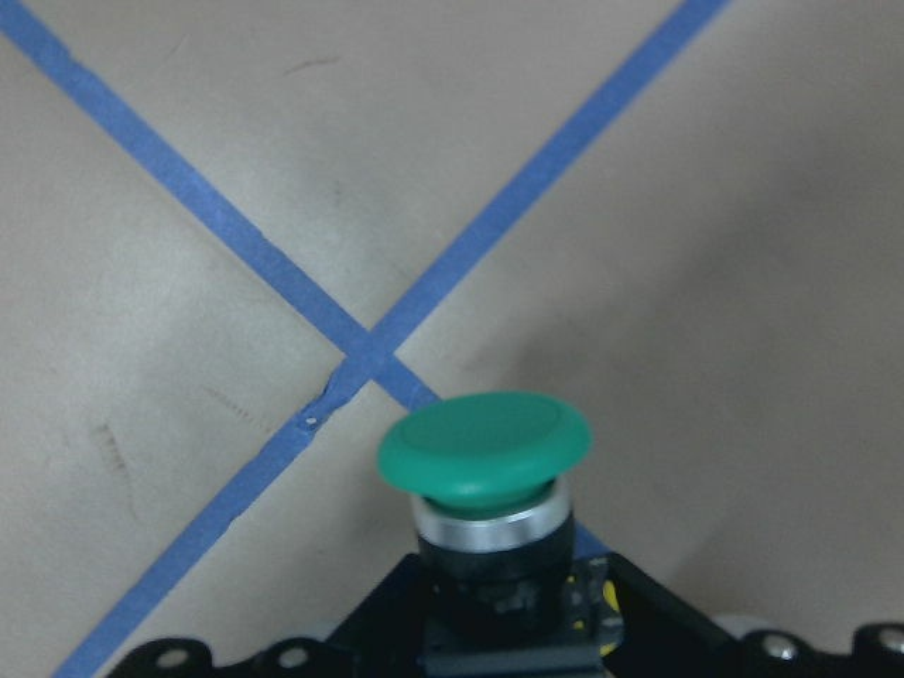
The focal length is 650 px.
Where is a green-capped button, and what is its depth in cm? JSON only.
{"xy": [488, 451], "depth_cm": 12.2}
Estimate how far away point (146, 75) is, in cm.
18.7
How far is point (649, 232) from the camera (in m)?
0.199
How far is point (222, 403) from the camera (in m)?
0.202
